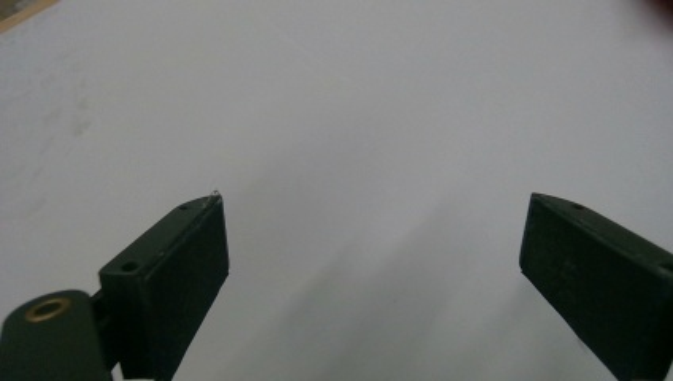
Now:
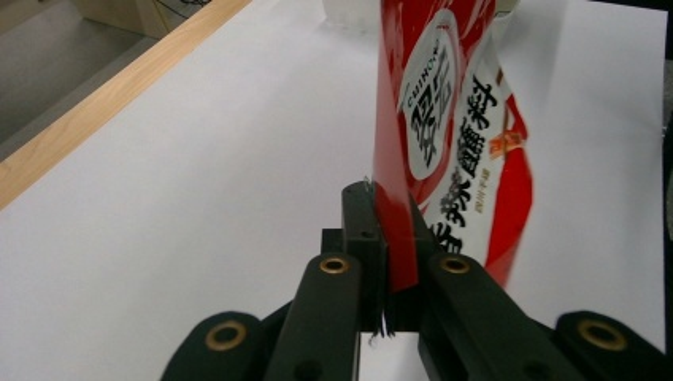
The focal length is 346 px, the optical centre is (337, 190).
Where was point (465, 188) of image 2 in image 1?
out of view
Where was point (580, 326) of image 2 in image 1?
on the gripper
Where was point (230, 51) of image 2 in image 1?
out of view
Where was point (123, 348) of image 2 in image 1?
[233, 30]
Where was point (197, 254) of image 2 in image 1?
out of view
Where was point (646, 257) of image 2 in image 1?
out of view
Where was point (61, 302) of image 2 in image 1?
[189, 0]
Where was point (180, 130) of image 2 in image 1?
out of view
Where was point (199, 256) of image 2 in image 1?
out of view
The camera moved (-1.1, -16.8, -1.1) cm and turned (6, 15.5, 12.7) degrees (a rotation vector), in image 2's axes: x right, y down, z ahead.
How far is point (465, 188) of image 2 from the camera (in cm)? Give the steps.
In image 1: out of view, so can't triangulate
Depth by eye: about 16.7 cm
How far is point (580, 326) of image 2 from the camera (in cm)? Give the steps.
In image 1: it moves with the camera, so can't triangulate
Depth by eye: about 5.9 cm
